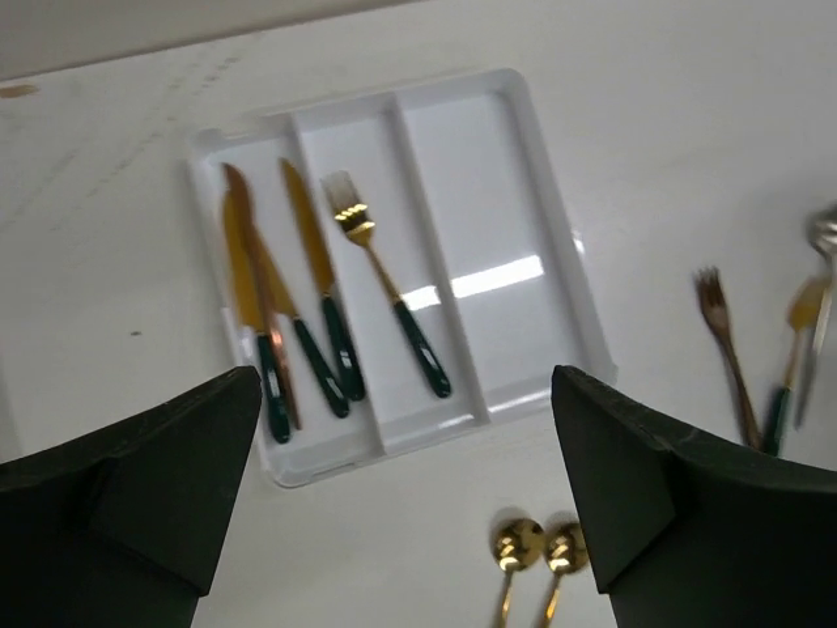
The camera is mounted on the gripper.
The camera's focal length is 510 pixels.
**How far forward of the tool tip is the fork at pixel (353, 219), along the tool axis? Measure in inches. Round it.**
9in

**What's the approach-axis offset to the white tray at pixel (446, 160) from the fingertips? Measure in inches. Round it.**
11in

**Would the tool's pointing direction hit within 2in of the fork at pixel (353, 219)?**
No

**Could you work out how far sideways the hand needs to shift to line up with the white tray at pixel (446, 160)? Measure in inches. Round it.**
Right 1in

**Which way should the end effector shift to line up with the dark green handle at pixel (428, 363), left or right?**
Right

